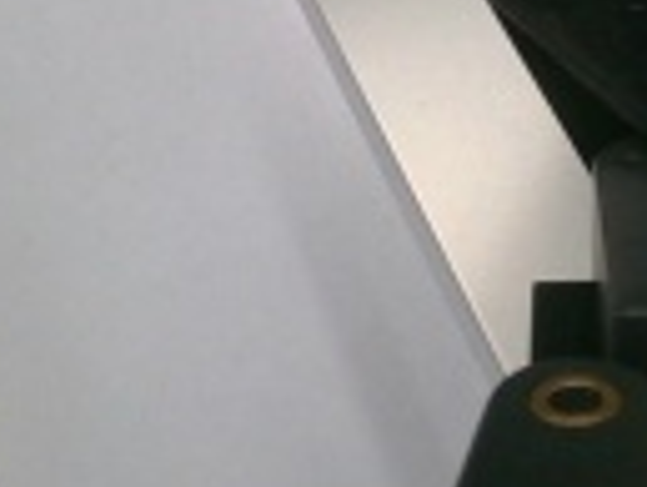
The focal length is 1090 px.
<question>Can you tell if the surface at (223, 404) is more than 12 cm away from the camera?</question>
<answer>Yes.</answer>
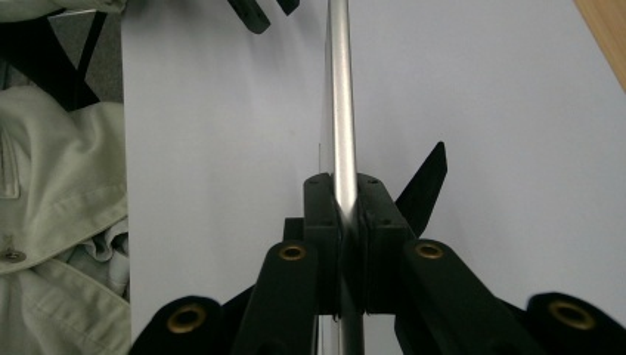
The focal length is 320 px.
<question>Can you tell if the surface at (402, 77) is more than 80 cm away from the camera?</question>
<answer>No.</answer>
